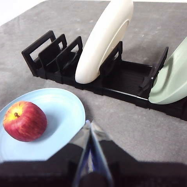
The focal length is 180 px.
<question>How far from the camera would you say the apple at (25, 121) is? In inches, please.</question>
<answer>12 inches</answer>
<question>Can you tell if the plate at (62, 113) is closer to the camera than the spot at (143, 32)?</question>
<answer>Yes</answer>
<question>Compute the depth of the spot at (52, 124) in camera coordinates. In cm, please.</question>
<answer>36 centimeters</answer>
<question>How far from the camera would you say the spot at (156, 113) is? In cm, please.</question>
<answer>34 centimeters</answer>
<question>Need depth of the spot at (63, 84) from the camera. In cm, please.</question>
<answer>45 centimeters</answer>
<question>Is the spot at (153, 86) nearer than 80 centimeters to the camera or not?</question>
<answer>Yes</answer>
